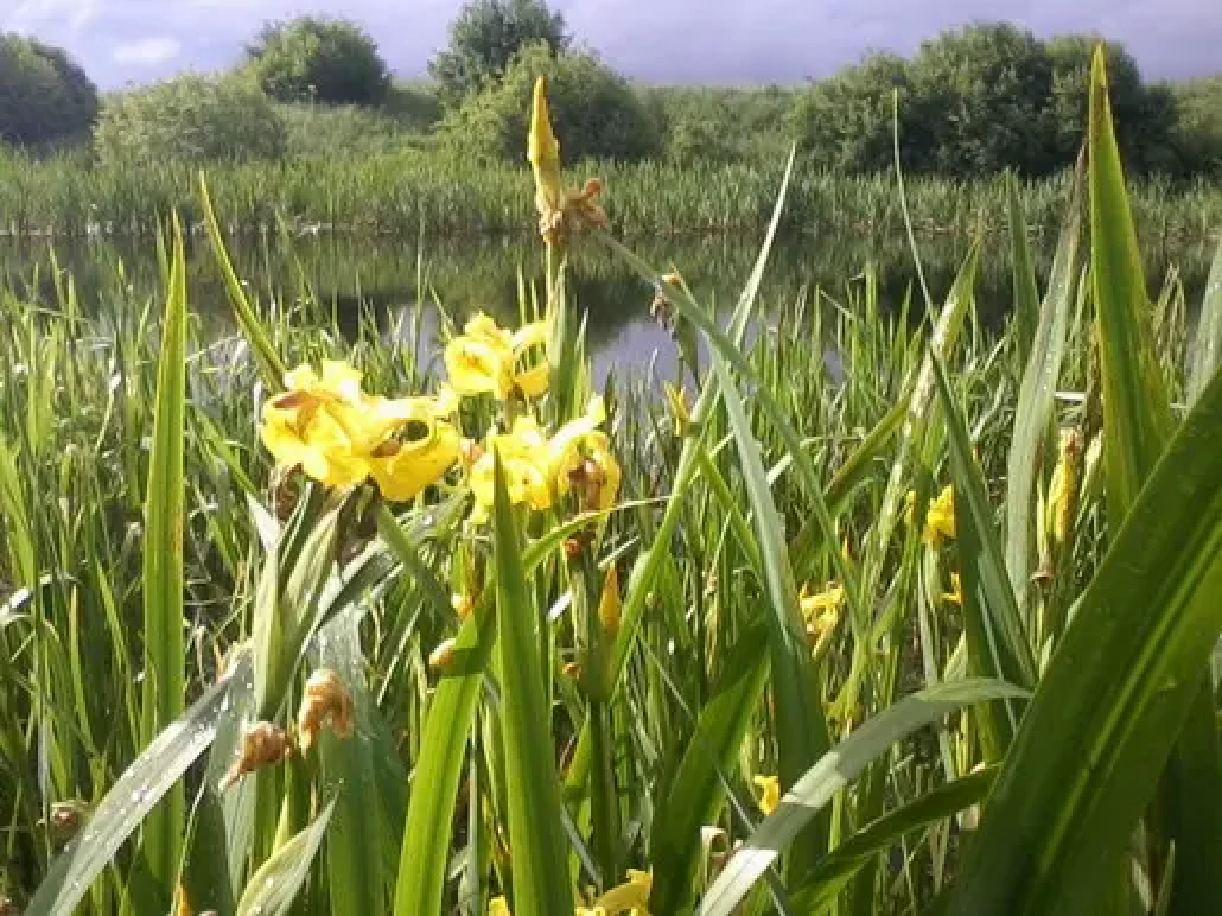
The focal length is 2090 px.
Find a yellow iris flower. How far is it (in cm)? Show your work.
Location: (357, 433)
Opposite edges: (264, 409), (456, 459)
Size in the image = √((456 − 264)² + (459 − 409)²) = 198 px
Physical size ≈ 9.8 cm
Depth = focal length × physical size / size in the image = 2090 × 9.8 / 198 = 103.4 cm
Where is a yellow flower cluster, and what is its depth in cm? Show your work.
Location: (433, 433)
Opposite edges: (266, 418), (608, 437)
Size in the image = √((608 − 266)² + (437 − 418)²) = 343 px
Physical size ≈ 17.3 cm
Depth = focal length × physical size / size in the image = 2090 × 17.3 / 343 = 105.4 cm
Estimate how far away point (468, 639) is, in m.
1.121
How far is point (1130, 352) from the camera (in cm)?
116.1
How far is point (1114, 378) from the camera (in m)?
1.162
